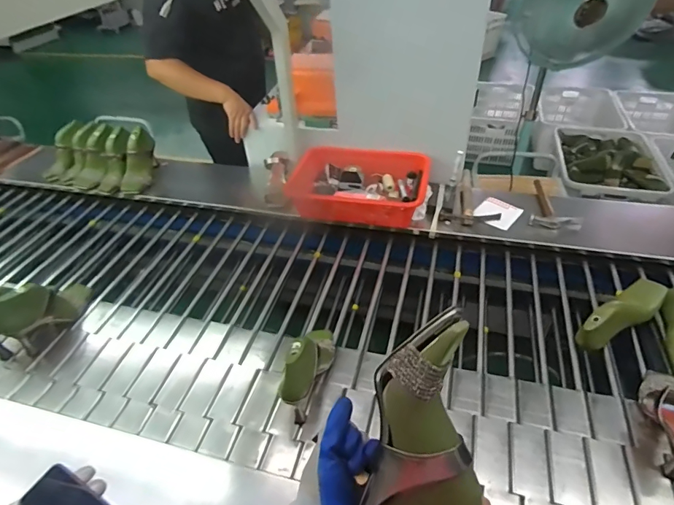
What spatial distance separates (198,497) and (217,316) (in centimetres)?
44.8

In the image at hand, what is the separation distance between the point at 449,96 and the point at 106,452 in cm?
121.1

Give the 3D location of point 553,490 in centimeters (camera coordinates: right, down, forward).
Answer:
(36.7, 40.3, 70.3)

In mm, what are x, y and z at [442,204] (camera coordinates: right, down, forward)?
(315, -143, 1237)

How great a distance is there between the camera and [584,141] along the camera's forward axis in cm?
249.0

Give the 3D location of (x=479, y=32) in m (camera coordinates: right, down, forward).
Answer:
(0.382, -0.590, 1.110)

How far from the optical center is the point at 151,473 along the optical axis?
72.9 centimetres

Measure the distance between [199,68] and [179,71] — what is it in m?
0.083

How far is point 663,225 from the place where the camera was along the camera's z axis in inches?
59.07

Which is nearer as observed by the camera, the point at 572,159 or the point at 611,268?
the point at 611,268

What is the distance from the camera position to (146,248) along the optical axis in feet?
4.367

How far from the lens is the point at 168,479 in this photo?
0.720 metres

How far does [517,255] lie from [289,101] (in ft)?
2.791

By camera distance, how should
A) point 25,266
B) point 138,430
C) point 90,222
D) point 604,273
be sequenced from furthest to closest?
1. point 90,222
2. point 25,266
3. point 604,273
4. point 138,430

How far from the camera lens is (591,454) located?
747mm

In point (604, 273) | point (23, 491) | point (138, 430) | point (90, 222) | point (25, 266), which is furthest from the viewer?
point (90, 222)

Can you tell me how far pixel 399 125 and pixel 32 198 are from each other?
1428 mm

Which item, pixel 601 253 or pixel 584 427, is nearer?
pixel 584 427

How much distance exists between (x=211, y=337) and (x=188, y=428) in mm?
226

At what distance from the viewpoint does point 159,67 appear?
1.496 meters

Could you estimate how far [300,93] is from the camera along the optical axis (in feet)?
4.595

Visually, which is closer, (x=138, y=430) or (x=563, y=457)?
(x=563, y=457)

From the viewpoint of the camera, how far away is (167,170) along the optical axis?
1.654m
